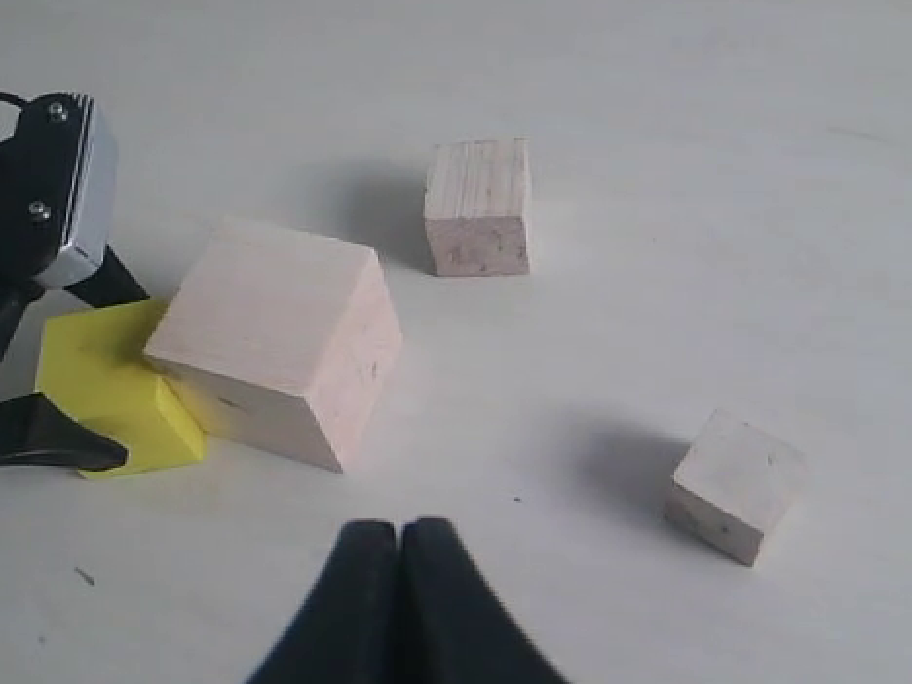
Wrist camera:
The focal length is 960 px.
**Check the distance from my fingertips to the yellow cube at (98, 377). (in centimeters) Roughly is fine.**
35 cm

**What distance along the pointing axis separates the jaws from the smallest wood cube at (478, 191) (centimeters)? Roughly is fine.**
36 cm

**How far sideways must you move the gripper to be aligned with the large cube at (279, 338) (centimeters)? Roughly is fine.**
Left 4 cm

**Would moving the gripper 10 cm in its pointing direction leave it still before the large cube at (279, 338)?**
Yes

**Do we move right or left to line up with the smallest wood cube at (478, 191)?**
Right

